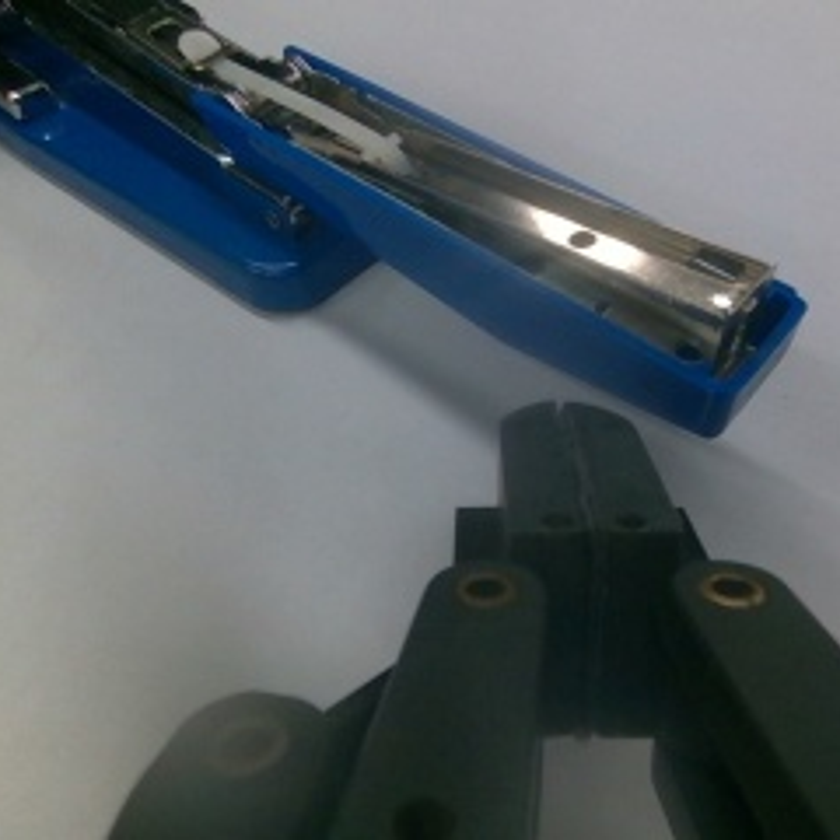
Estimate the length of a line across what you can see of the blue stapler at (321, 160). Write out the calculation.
Physical size ≈ 4.8 cm
Edge pixels: (254, 306), (360, 77)
Size in pixels = √((360 − 254)² + (306 − 77)²) = 252 px
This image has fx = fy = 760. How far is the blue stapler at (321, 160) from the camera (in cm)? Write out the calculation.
Depth = focal length × physical size ÷ size in pixels = 760 × 4.8 ÷ 252 = 14.5 cm
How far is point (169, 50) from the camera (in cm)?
15.2
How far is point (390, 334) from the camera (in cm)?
14.9
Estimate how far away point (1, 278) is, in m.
0.16
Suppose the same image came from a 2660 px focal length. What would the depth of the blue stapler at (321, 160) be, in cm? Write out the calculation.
Depth = focal length × physical size ÷ size in pixels = 2660 × 4.8 ÷ 252 = 50.7 cm
